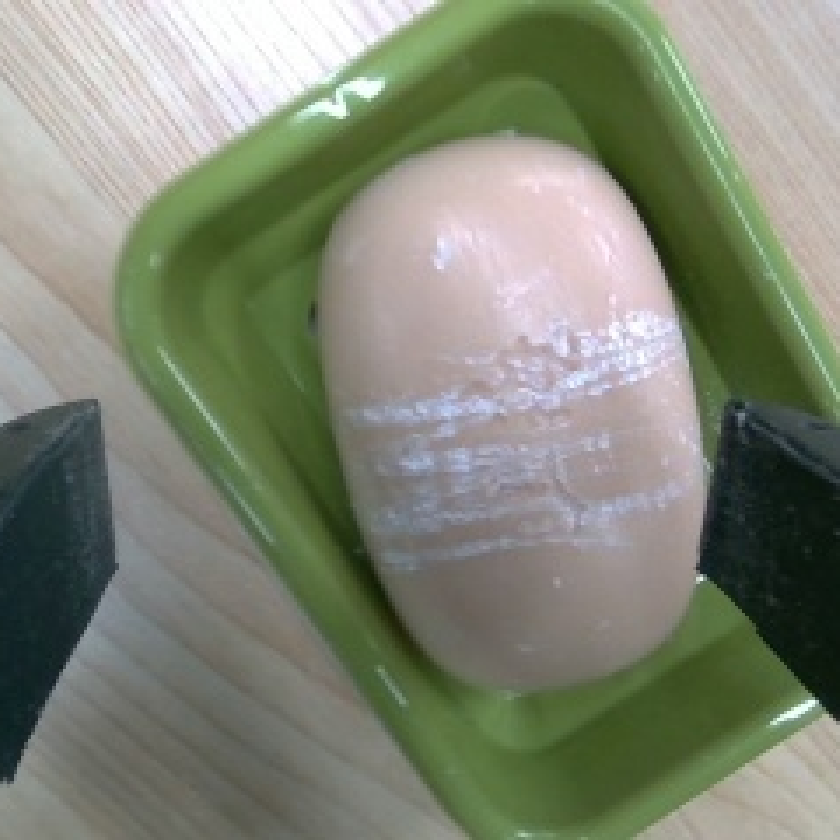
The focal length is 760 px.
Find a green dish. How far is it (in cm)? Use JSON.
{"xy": [572, 761], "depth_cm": 14.6}
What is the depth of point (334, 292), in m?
0.118
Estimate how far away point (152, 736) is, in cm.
15.7
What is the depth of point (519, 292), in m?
0.109
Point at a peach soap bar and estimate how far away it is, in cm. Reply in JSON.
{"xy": [505, 351], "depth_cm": 10.9}
